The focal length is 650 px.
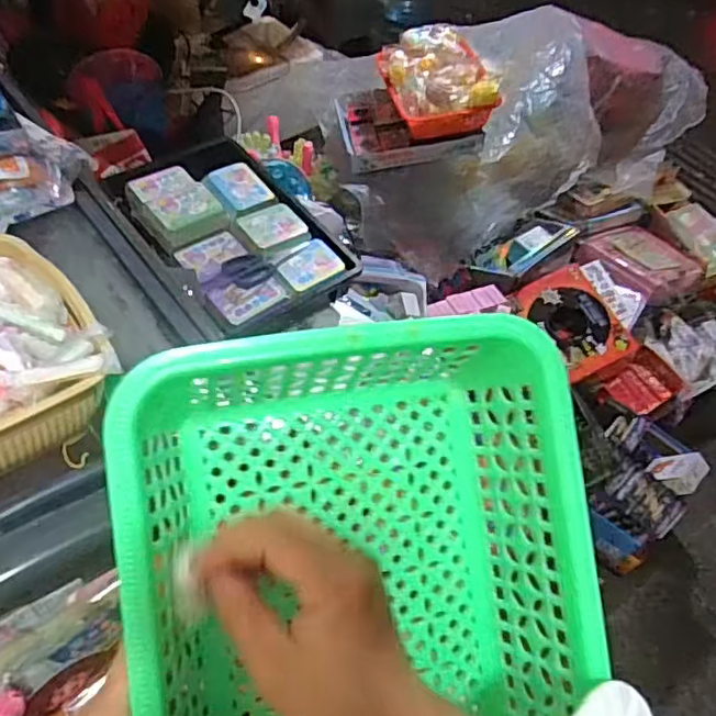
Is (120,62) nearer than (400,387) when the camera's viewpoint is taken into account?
No

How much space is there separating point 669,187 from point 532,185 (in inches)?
30.10

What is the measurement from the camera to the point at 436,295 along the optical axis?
148.8 cm

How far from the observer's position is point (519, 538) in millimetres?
373

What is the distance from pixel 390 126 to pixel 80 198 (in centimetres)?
82.6

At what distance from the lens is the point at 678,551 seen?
1.512 m

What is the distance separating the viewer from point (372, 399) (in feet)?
1.279

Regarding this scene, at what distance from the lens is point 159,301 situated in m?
0.805

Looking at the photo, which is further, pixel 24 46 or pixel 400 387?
pixel 24 46

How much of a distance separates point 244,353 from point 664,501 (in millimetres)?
1282

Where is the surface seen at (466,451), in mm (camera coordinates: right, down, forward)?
(67, 58, 401)

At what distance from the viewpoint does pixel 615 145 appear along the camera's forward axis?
1856 mm

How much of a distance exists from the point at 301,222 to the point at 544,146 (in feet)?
2.411

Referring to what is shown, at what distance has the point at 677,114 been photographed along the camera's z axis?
183.7cm

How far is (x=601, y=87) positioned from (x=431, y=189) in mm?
540

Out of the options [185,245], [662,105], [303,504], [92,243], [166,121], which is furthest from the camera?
[662,105]

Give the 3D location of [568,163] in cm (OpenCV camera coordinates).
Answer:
(51.7, -47.9, 159.0)

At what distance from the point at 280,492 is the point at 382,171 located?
3.963 feet

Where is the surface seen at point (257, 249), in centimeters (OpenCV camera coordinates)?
(-17.4, -18.7, 111.9)

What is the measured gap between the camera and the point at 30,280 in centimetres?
61.4

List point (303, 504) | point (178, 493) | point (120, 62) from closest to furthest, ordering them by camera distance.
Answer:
point (178, 493) → point (303, 504) → point (120, 62)

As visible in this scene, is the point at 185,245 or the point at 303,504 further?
the point at 185,245

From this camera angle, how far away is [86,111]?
1.286 meters
